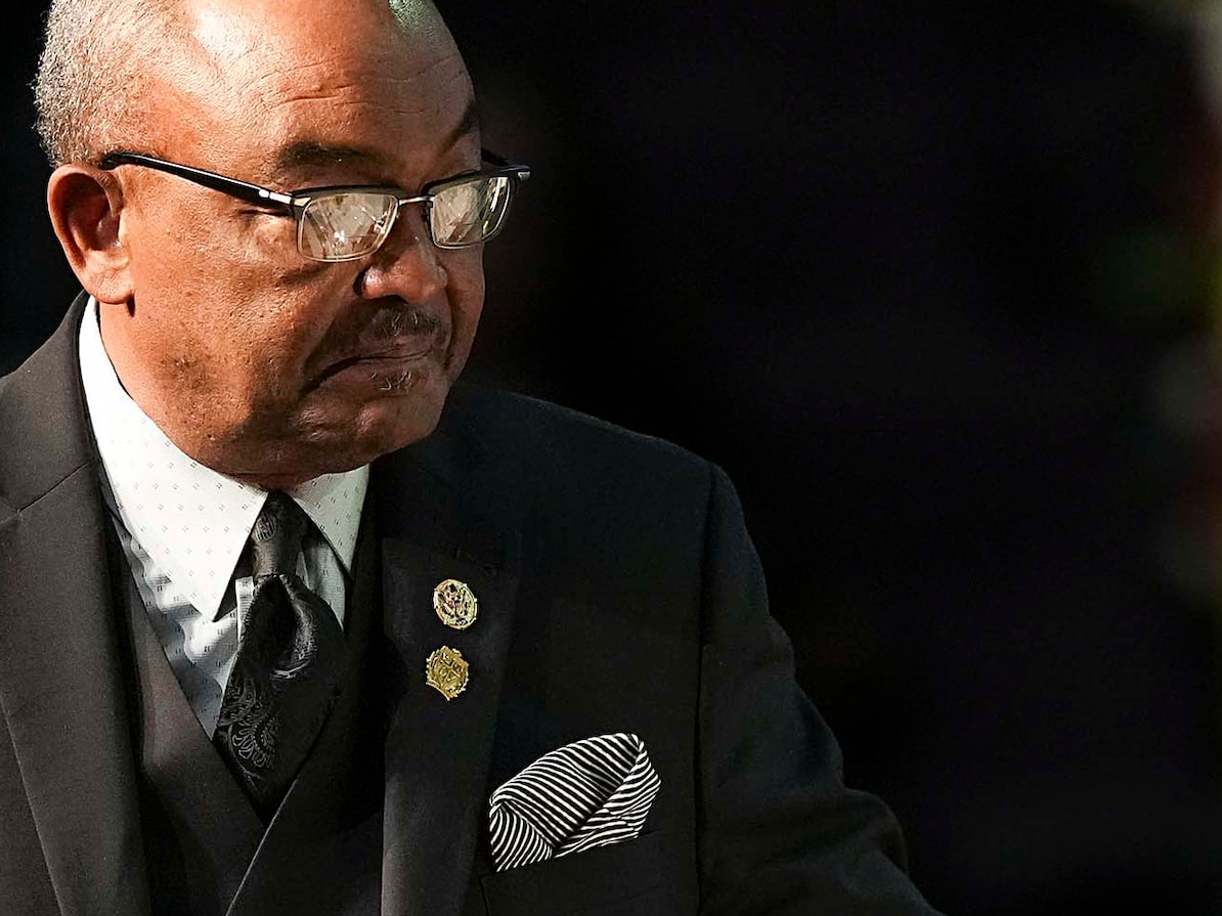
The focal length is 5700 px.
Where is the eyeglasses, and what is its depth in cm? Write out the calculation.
Location: (364, 206)
Edges: (98, 160), (508, 212)
Size in the image = sqrt((508 - 98)^2 + (212 - 160)^2) = 413 px
Real size ≈ 15.4 cm
Distance = focal length * real size / size in the image = 5700 * 15.4 / 413 = 212.5 cm
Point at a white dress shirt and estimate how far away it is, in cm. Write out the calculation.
Location: (200, 529)
Edges: (84, 310), (335, 618)
Size in the image = sqrt((335 - 84)^2 + (618 - 310)^2) = 397 px
Real size ≈ 15.5 cm
Distance = focal length * real size / size in the image = 5700 * 15.5 / 397 = 222.5 cm
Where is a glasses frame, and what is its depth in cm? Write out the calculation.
Location: (320, 191)
Edges: (96, 163), (511, 209)
Size in the image = sqrt((511 - 96)^2 + (209 - 163)^2) = 418 px
Real size ≈ 15.6 cm
Distance = focal length * real size / size in the image = 5700 * 15.6 / 418 = 212.7 cm
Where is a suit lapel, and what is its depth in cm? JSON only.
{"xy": [76, 716], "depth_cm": 216.7}
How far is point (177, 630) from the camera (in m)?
2.224
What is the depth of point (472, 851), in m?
2.212
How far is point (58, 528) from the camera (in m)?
2.187
